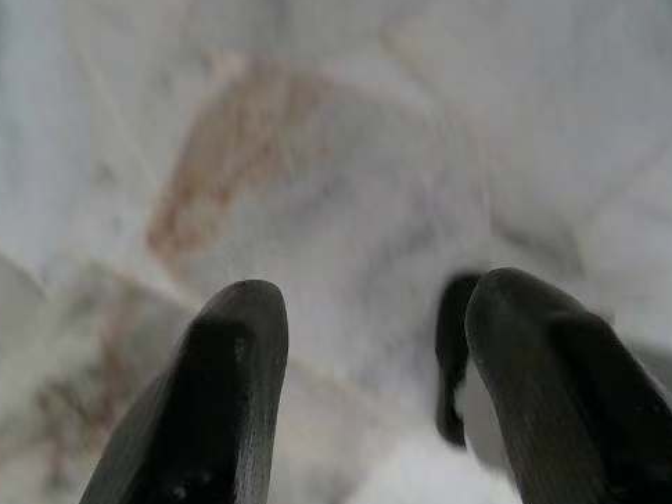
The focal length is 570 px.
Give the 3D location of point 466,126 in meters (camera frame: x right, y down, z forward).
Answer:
(0.150, -0.143, 0.645)

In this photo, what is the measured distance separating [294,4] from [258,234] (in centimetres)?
27.5

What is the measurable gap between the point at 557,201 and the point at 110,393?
571 millimetres

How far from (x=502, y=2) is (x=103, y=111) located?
1.605 ft

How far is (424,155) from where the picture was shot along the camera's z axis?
2.126ft

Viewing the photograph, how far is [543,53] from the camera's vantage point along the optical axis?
2.109 ft

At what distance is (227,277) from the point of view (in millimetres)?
664

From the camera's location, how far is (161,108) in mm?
676

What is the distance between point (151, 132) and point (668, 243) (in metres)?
0.61

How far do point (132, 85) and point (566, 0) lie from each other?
518 millimetres

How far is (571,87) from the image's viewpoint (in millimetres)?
639

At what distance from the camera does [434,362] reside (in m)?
0.64

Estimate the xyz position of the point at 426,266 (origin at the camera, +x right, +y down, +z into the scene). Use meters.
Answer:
(0.104, 0.018, 0.645)

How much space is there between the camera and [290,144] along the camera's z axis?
2.171 ft

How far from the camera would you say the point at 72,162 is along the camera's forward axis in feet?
2.25

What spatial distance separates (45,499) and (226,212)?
41.5 centimetres

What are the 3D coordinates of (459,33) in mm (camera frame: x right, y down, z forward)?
(143, -251, 650)

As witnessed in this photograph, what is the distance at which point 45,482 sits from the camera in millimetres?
679
